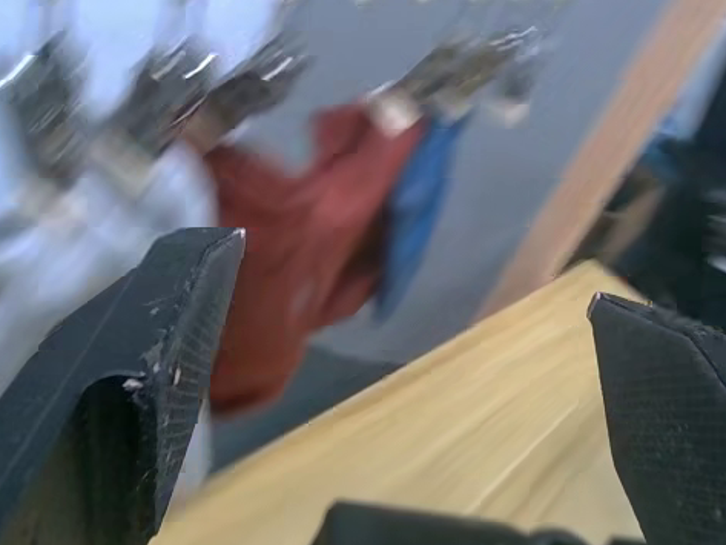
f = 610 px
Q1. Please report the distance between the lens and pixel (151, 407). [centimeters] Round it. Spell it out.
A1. Seven centimetres

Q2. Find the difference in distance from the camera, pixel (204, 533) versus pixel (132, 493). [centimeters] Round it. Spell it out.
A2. Twenty-six centimetres

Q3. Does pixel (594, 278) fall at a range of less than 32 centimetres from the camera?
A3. No

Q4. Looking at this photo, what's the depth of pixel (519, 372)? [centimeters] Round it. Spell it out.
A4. Forty-eight centimetres

